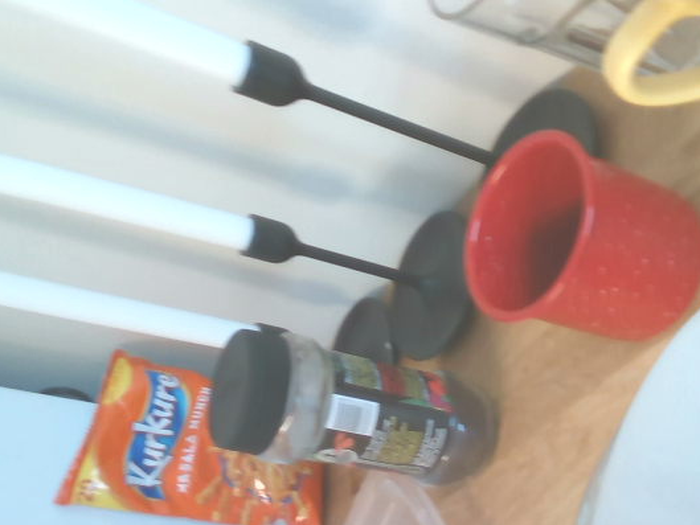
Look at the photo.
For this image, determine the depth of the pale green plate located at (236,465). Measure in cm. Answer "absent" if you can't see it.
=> absent
Give a pixel on the red cup, and its distance along the optical axis in cm. Answer "absent" if you can't see it.
=> (581,241), 31.3 cm
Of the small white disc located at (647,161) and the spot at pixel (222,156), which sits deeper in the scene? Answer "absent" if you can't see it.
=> absent
